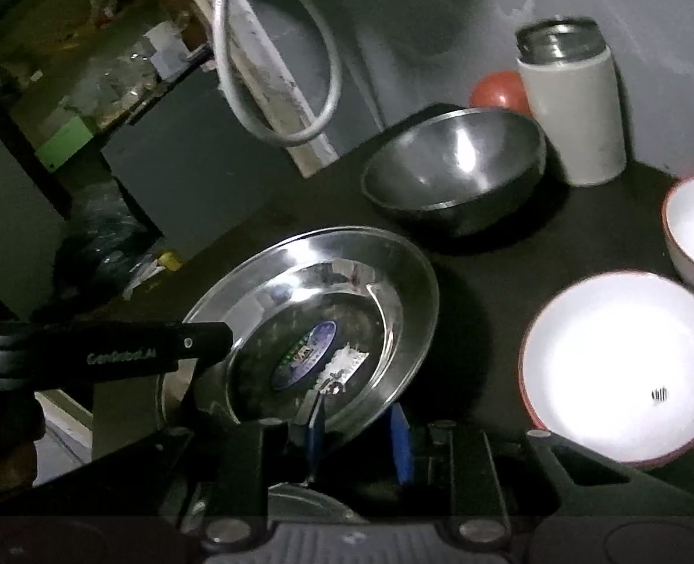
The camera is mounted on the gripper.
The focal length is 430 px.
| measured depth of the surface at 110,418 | 0.317 meters |
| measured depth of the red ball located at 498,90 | 0.284 meters |
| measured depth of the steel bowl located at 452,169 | 0.293 meters |
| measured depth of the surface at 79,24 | 1.267 meters |
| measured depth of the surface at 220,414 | 0.192 meters |
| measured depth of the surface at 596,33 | 0.202 meters |
